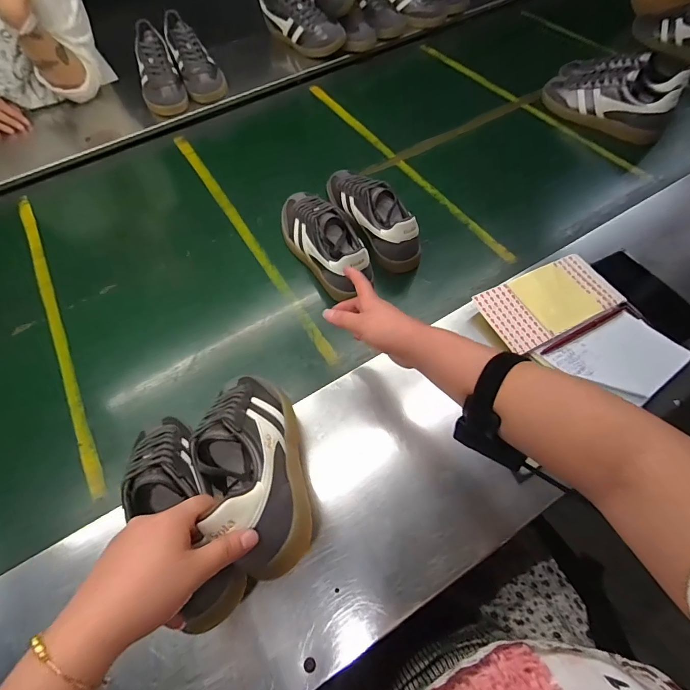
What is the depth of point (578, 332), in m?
0.540
